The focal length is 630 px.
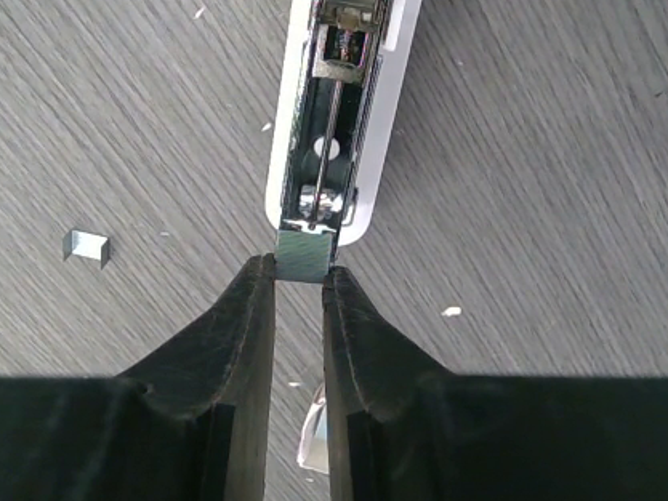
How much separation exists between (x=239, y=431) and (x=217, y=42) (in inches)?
4.55

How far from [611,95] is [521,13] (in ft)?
0.102

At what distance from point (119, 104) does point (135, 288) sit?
6.4 centimetres

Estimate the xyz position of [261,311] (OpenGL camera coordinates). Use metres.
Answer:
(-0.013, -0.011, -0.111)

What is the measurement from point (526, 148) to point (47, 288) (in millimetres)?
160

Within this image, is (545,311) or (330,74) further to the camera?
(545,311)

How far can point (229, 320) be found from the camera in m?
0.103

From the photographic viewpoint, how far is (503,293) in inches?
7.51

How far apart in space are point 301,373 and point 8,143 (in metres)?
0.119

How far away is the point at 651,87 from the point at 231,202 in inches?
4.54

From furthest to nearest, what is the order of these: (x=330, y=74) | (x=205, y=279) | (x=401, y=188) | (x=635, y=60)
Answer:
(x=205, y=279)
(x=401, y=188)
(x=635, y=60)
(x=330, y=74)

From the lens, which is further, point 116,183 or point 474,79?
point 116,183

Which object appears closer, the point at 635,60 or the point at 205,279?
the point at 635,60

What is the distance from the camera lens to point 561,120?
0.526 ft

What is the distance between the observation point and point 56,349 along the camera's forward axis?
225 millimetres

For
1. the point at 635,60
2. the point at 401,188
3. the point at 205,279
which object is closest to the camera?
the point at 635,60

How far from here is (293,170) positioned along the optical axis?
13.5 centimetres

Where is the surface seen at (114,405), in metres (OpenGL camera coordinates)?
(-0.013, -0.009, -0.038)

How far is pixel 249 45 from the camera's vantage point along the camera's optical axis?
0.519 ft

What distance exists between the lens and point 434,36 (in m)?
0.152

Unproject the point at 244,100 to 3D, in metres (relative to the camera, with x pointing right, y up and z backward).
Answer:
(-0.024, 0.041, -0.166)

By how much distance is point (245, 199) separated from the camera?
0.599 ft

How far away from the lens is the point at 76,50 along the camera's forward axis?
163 millimetres
